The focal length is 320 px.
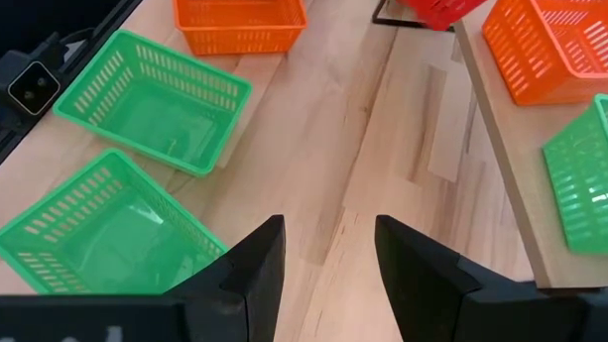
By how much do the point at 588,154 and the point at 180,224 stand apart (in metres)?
0.330

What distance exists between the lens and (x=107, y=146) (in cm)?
33.9

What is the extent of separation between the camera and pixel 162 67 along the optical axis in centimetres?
35.6

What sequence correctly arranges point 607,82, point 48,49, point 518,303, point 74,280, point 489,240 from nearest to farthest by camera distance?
1. point 518,303
2. point 607,82
3. point 74,280
4. point 48,49
5. point 489,240

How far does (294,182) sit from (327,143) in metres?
0.069

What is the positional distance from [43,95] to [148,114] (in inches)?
3.83

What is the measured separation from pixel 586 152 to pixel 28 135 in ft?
1.611

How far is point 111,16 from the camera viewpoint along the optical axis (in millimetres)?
400

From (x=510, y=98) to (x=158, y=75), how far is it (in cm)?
36.3

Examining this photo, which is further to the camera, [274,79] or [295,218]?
[274,79]

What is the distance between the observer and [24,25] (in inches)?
14.60

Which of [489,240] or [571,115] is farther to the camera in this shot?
[489,240]

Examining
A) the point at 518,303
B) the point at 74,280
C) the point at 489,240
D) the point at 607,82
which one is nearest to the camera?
the point at 518,303

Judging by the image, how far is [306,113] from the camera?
407 mm

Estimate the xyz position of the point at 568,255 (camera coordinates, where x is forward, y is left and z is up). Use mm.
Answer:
(232, -195, -62)

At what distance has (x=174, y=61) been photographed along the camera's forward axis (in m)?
0.344

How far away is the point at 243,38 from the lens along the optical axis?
1.272ft

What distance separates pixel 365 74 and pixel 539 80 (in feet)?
0.766

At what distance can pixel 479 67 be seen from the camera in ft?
0.940

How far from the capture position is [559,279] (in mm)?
224

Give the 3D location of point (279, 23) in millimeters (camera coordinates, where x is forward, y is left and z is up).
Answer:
(451, 35, 208)

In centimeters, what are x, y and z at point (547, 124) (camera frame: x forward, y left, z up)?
(27.5, -21.1, 4.1)

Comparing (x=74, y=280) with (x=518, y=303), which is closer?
(x=518, y=303)
